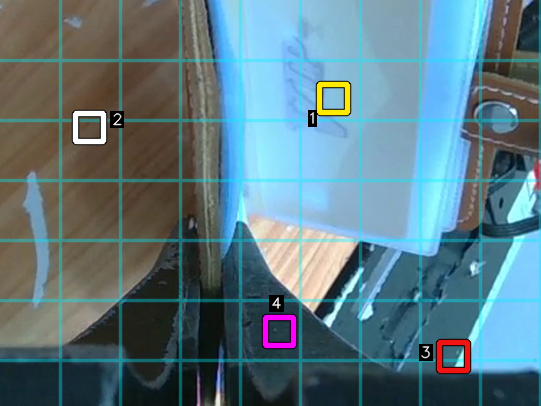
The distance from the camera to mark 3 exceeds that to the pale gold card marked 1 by 20.6 centimeters.
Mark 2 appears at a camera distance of 15.7 centimeters.
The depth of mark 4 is 8.5 centimeters.
